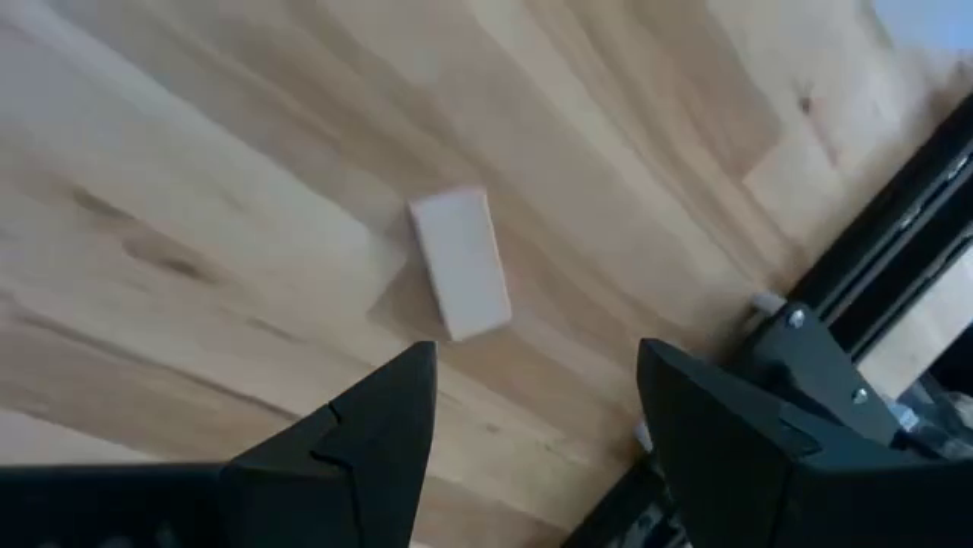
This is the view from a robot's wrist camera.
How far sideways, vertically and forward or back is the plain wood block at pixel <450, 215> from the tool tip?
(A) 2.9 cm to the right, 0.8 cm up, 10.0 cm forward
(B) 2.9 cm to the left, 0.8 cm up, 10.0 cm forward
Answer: B
